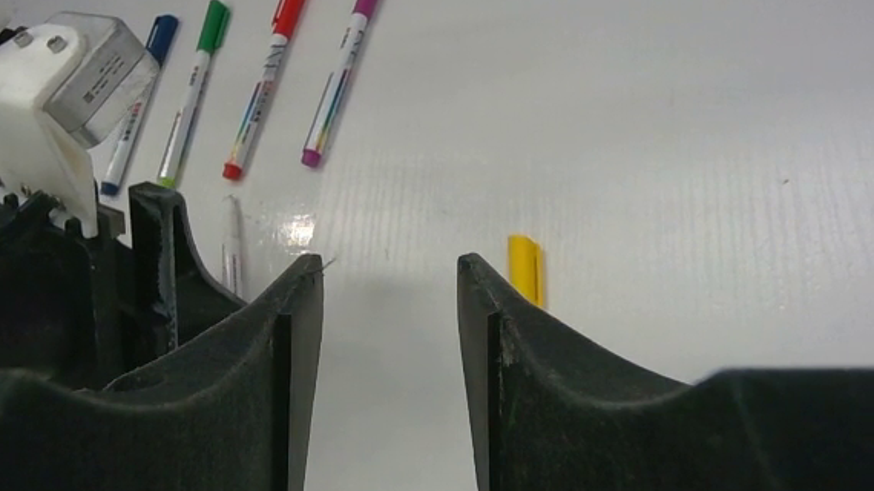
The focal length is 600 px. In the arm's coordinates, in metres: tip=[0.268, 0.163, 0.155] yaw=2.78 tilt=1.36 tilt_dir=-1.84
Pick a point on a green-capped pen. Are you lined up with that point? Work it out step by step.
Green-capped pen: at (218, 14)
Spot straight below the gripper: (514, 365)
Error right in the image ≈ -0.180 m
Error up in the image ≈ 0.246 m
Image right, in the arm's axes = (cos(yaw), sin(yaw)) = (cos(2.78), sin(2.78)) = (-0.935, 0.354)
Image up, in the arm's axes = (-sin(yaw), cos(yaw)) = (-0.354, -0.935)
Move = error right × image right + error up × image up = -0.180 × (-0.935, 0.354) + 0.246 × (-0.354, -0.935) = (0.081, -0.294) m
Target = tip + move = (0.268, 0.163) + (0.081, -0.294) = (0.349, -0.131) m
Distance to move = √(0.081² + (-0.294)²) = 0.305 m
Lined up (within 0.02 m)? 0.305 ≥ 0.02, so no
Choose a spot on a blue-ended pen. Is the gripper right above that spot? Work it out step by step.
Blue-ended pen: at (163, 29)
Spot straight below the gripper: (514, 365)
Error right in the image ≈ -0.228 m
Error up in the image ≈ 0.249 m
Image right, in the arm's axes = (cos(yaw), sin(yaw)) = (cos(2.78), sin(2.78)) = (-0.935, 0.354)
Image up, in the arm's axes = (-sin(yaw), cos(yaw)) = (-0.354, -0.935)
Move = error right × image right + error up × image up = -0.228 × (-0.935, 0.354) + 0.249 × (-0.354, -0.935) = (0.125, -0.314) m
Target = tip + move = (0.268, 0.163) + (0.125, -0.314) = (0.393, -0.151) m
Distance to move = √(0.125² + (-0.314)²) = 0.338 m
Lined up (within 0.02 m)? 0.338 ≥ 0.02, so no
